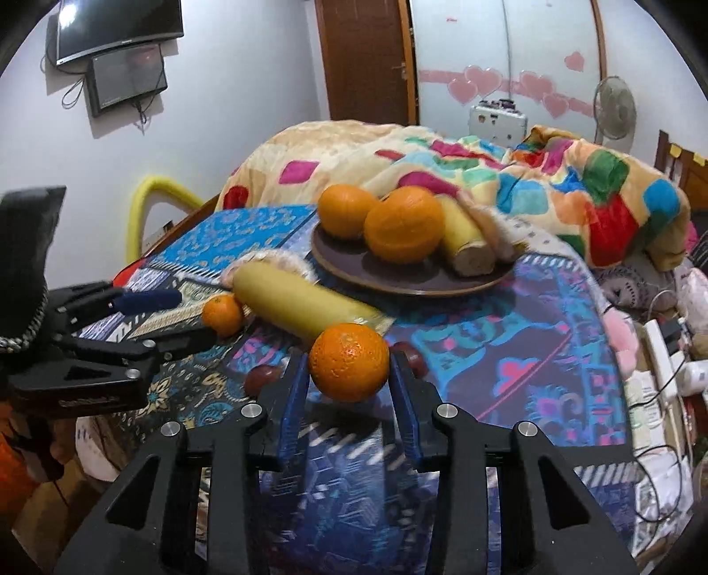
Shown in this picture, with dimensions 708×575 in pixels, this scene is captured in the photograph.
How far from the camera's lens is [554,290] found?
0.186m

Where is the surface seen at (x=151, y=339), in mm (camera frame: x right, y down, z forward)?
(-106, 25, 120)

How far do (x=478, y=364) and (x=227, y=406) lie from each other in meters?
0.153

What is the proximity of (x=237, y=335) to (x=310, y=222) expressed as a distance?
0.601 feet

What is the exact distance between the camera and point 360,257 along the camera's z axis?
24.0cm

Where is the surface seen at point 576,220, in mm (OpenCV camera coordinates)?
(444, -140, 373)

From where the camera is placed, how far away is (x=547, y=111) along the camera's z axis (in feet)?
3.910

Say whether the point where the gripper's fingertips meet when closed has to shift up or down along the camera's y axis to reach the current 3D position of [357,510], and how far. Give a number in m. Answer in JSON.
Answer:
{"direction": "down", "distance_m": 0.060}

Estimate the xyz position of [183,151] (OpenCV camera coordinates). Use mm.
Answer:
(-859, -754, 1124)

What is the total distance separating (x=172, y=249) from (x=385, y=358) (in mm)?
355

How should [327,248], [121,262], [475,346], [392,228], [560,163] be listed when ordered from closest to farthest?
[475,346], [392,228], [327,248], [560,163], [121,262]

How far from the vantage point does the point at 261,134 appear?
5.543 ft

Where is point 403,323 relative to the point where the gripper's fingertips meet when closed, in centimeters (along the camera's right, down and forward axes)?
(3.8, -1.6, 5.3)

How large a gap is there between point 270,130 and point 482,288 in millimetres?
2130

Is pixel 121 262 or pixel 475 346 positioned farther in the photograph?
pixel 121 262

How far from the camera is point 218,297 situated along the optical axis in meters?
0.186

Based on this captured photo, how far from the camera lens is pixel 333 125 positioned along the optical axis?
806 millimetres

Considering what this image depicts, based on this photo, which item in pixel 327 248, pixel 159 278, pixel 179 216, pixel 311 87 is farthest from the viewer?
pixel 311 87

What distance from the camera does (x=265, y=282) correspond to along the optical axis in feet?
0.564

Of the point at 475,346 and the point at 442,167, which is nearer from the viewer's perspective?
the point at 475,346

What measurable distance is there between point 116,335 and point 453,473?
290 mm

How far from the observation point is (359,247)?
0.830 ft

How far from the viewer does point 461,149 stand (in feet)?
2.627

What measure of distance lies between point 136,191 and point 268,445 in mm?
1375

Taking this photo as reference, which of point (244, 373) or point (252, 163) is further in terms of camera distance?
point (252, 163)

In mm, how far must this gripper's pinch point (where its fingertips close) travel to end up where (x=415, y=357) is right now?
37

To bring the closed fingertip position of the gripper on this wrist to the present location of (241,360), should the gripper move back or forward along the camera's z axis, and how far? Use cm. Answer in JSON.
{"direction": "forward", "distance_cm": 4.1}
